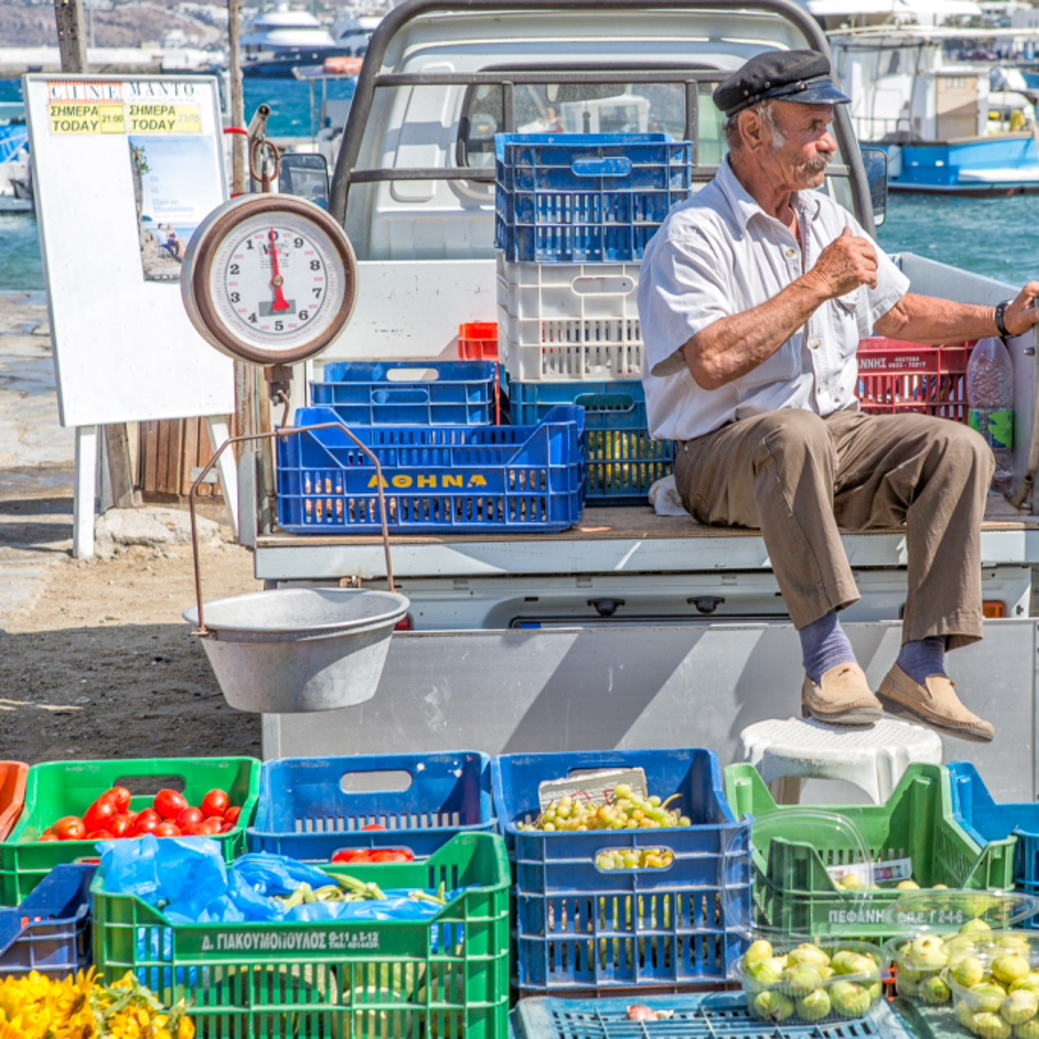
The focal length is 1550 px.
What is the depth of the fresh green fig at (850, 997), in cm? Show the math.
Edge pixels: (830, 999), (871, 999)
Real size ≈ 7.9 cm
Size in pixels = 871 − 830 = 41 px
Depth = focal length × real size ÷ size in pixels = 1550 × 7.9 ÷ 41 = 298.7 cm
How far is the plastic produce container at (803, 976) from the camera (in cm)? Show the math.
Edge pixels: (742, 979), (881, 982)
Real size ≈ 26.6 cm
Size in pixels = √((881 − 742)² + (982 − 979)²) = 139 px
Depth = focal length × real size ÷ size in pixels = 1550 × 26.6 ÷ 139 = 296.6 cm
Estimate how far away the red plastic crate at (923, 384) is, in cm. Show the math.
Edge pixels: (857, 380), (965, 380)
Real size ≈ 34.7 cm
Size in pixels = 965 − 857 = 108 px
Depth = focal length × real size ÷ size in pixels = 1550 × 34.7 ÷ 108 = 498.0 cm
